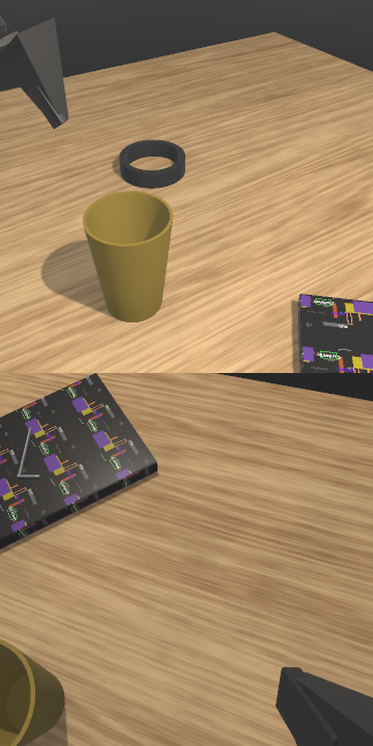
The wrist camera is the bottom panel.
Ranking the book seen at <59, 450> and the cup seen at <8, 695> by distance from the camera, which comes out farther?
The book.
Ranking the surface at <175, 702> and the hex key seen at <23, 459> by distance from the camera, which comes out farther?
The hex key seen at <23, 459>.
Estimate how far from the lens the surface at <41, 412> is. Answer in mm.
About 420 millimeters.
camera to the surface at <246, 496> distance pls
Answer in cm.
About 40.0 centimeters.
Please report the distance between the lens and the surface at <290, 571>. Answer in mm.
About 369 millimeters.
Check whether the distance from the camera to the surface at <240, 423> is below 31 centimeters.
No.
